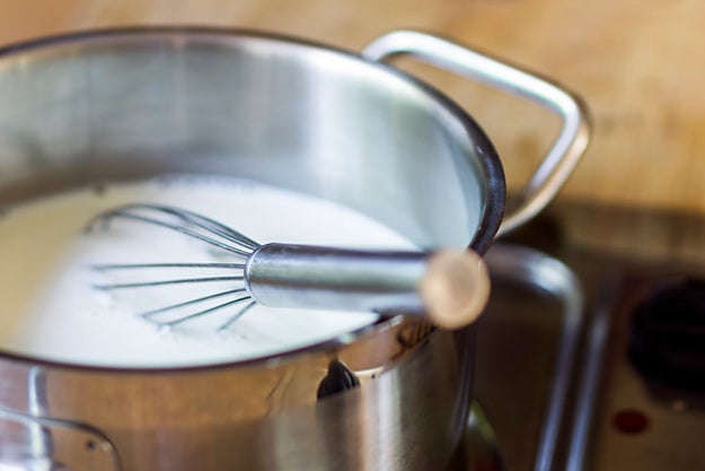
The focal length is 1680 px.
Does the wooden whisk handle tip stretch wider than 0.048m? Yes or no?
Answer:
no
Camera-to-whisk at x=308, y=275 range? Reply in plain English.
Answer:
Close to 0.564m.
